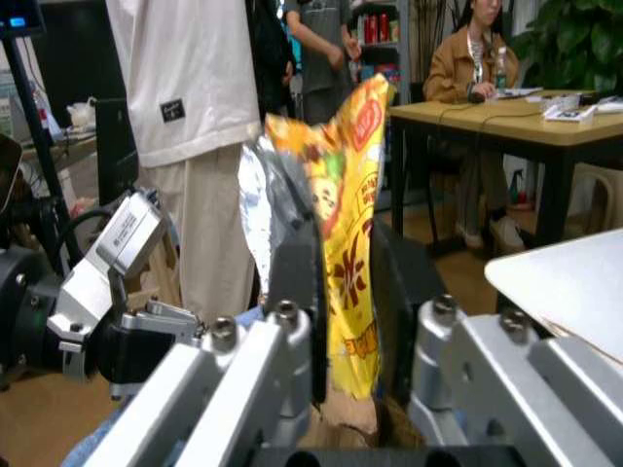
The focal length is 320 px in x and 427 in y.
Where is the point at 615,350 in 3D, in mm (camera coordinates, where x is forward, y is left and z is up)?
(224, -221, -63)

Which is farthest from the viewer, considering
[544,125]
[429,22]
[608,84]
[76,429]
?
[429,22]

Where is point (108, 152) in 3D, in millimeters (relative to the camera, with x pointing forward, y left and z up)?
(1684, 1081, 334)

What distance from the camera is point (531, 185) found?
7.326 feet

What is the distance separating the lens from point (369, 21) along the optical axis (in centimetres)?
245.0

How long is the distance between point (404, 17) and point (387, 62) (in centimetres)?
26.9

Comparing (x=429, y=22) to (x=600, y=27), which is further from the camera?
(x=429, y=22)

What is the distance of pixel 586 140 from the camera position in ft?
2.765

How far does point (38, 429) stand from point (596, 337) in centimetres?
188.6

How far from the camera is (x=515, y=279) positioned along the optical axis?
0.990 feet

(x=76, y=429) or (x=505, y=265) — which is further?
(x=76, y=429)

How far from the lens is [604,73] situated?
1.722 metres

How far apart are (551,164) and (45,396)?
220.3 cm

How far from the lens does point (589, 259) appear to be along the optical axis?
0.311 meters

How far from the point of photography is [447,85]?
1.660 metres

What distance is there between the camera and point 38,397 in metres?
1.510

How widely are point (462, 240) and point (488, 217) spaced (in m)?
0.189
